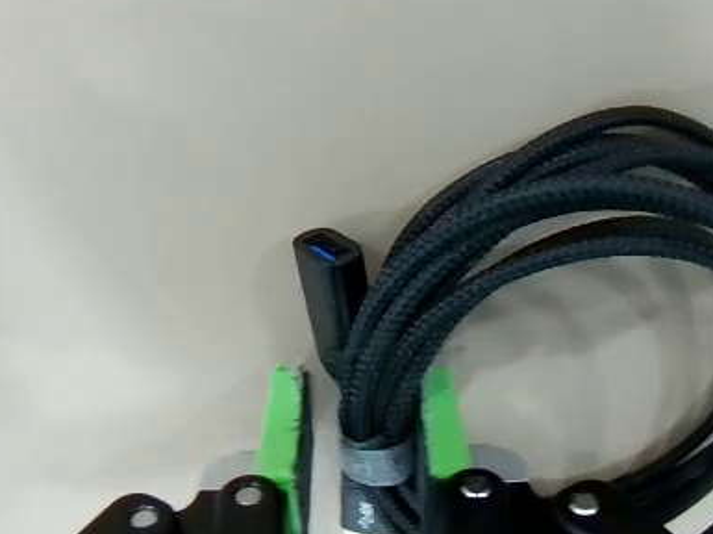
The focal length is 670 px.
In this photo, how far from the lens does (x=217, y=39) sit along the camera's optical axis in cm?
13.2

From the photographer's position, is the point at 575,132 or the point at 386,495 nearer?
the point at 575,132

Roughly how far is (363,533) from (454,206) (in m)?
0.090

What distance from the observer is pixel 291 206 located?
145 millimetres

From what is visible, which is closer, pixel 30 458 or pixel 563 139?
pixel 563 139

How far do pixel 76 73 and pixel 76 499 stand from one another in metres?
0.119

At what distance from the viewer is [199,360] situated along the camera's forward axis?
0.521ft

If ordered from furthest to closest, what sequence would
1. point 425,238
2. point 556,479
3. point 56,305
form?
1. point 556,479
2. point 56,305
3. point 425,238

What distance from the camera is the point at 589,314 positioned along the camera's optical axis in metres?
0.156

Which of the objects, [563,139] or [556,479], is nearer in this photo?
[563,139]

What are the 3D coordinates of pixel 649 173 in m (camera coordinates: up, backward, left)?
(0.020, -0.136, -0.064)

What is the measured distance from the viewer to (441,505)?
4.03 inches

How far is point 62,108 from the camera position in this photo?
0.136 metres

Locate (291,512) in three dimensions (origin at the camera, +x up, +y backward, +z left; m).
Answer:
(-0.041, -0.107, 0.011)

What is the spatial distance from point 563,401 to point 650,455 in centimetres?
3.6

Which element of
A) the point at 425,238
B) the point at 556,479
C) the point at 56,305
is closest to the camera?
the point at 425,238

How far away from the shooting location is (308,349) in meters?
0.158

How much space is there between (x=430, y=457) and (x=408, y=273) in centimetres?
3.6

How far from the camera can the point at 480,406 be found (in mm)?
165

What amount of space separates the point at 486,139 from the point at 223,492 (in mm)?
89

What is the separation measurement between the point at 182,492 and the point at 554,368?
0.104 metres

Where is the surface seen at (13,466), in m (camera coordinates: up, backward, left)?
(-0.058, -0.171, 0.099)

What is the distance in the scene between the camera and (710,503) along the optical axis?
17.8 centimetres
